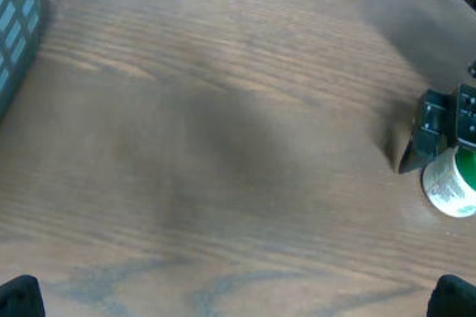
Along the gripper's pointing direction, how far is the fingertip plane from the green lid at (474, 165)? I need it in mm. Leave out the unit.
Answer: 239
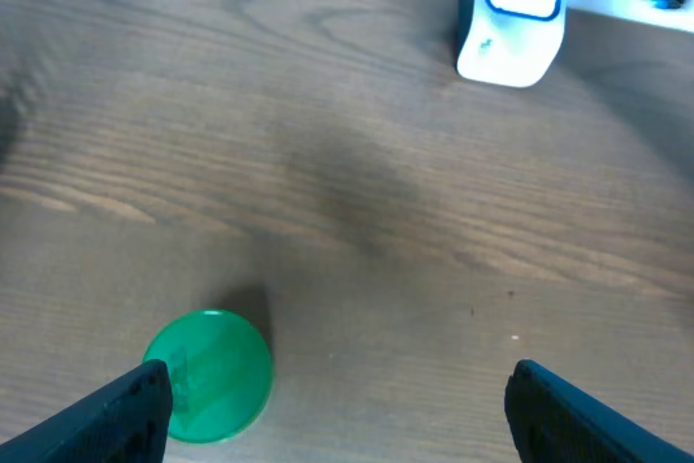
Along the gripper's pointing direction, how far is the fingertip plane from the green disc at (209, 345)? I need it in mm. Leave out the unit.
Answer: 94
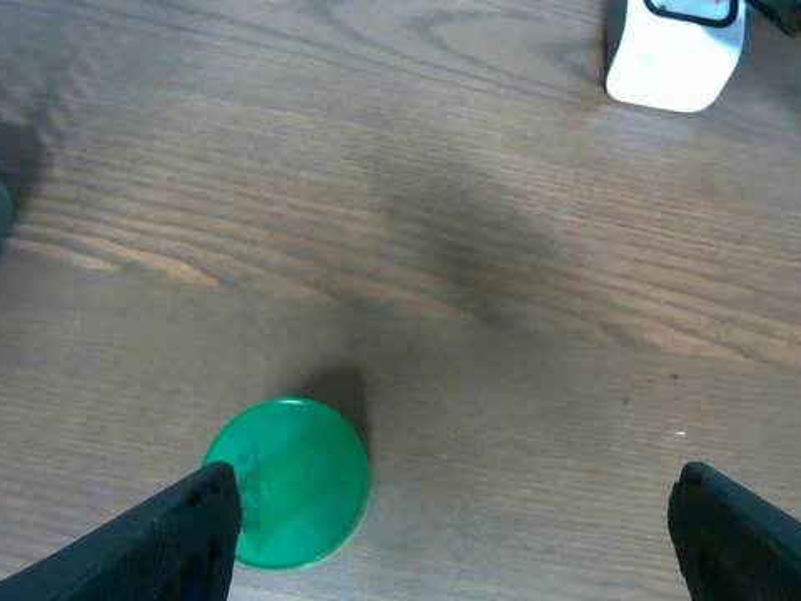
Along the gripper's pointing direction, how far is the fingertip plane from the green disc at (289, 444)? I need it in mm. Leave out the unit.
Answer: 94
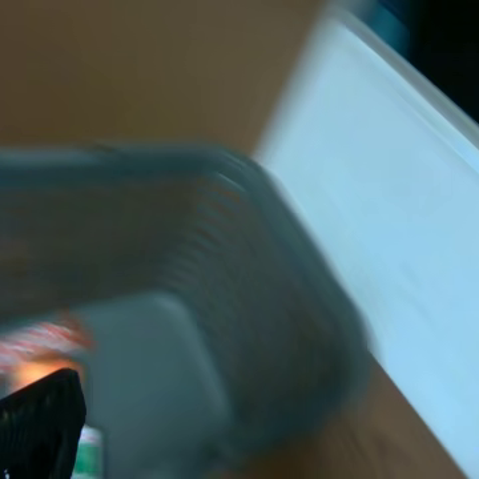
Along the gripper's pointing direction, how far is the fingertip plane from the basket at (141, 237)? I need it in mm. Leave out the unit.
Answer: 380
